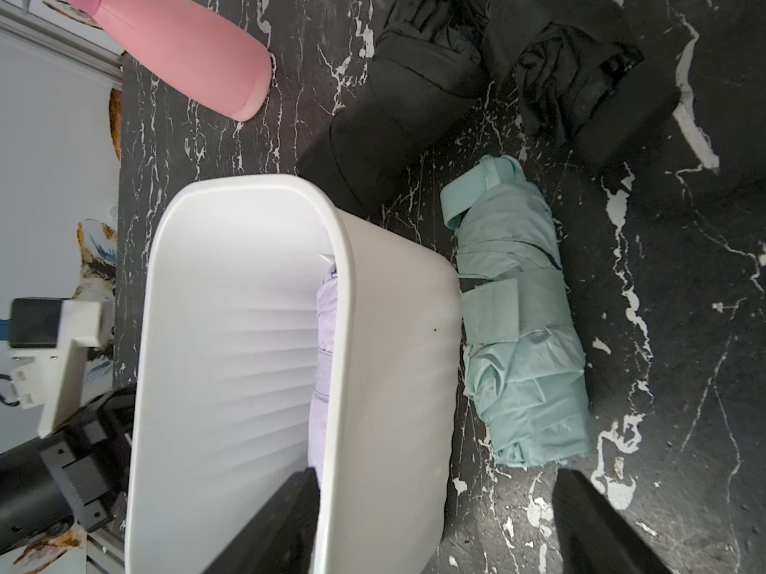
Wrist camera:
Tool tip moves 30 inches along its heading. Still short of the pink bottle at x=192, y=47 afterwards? no
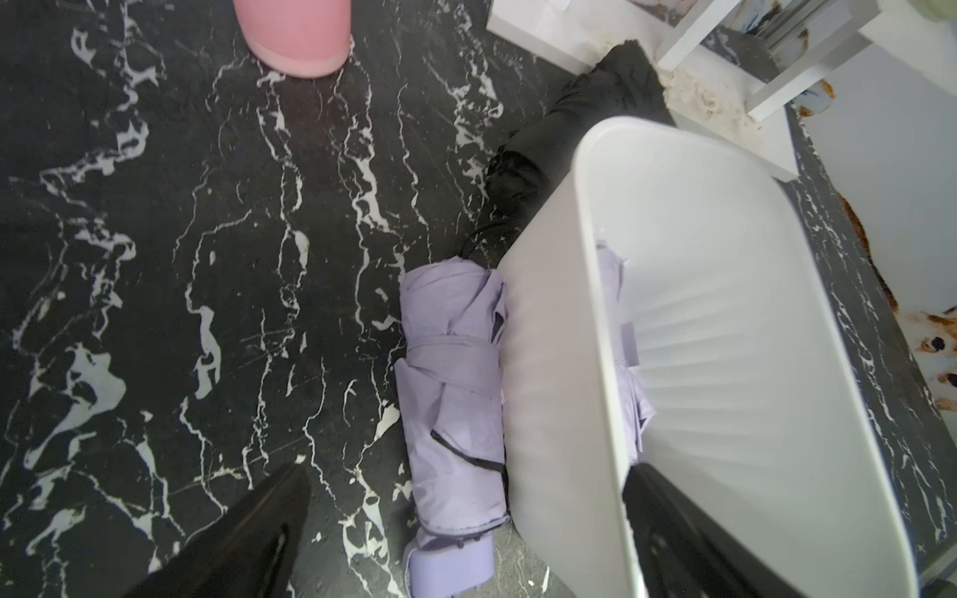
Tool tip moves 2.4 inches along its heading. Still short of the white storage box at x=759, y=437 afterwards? yes
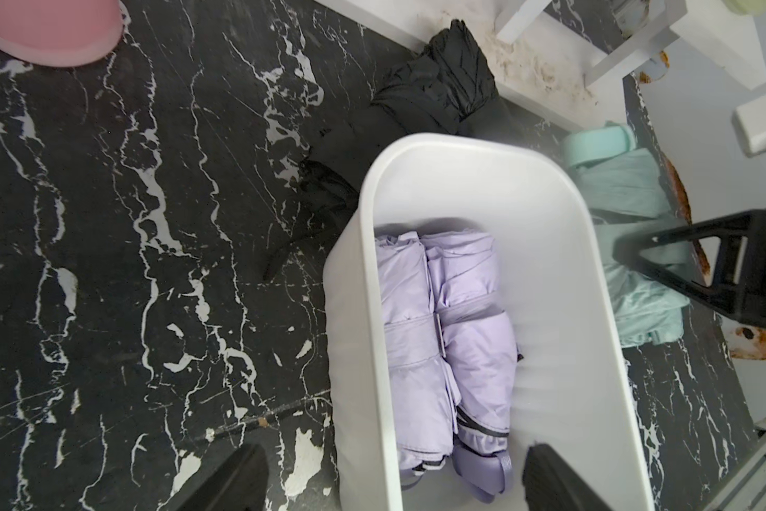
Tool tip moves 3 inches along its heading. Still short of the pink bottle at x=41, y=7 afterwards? yes
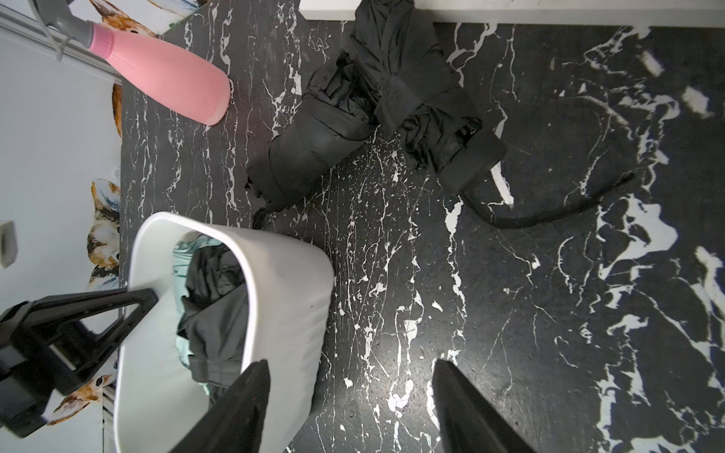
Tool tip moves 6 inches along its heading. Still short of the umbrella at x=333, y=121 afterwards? yes
